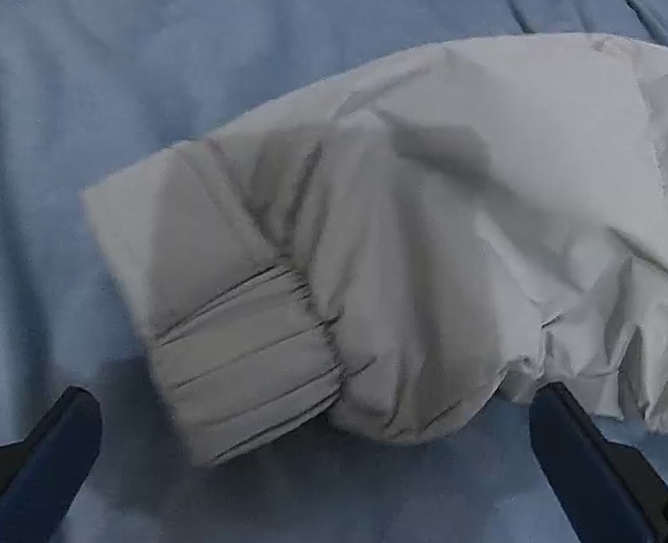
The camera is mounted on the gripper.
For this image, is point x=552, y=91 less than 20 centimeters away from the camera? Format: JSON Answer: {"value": true}
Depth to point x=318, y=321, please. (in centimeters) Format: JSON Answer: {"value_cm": 13.5}
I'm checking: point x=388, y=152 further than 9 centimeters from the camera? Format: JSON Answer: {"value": true}
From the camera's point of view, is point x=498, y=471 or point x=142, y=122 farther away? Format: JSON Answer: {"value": "point x=142, y=122"}
